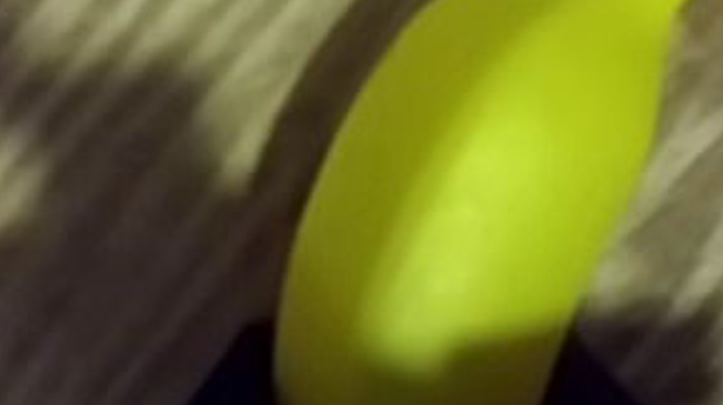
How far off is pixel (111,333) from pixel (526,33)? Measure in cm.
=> 7.4 cm
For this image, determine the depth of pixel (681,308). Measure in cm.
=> 15.0 cm
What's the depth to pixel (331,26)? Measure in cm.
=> 12.7 cm
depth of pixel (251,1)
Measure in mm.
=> 124 mm
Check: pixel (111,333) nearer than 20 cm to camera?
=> yep
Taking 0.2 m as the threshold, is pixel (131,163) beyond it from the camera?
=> nope
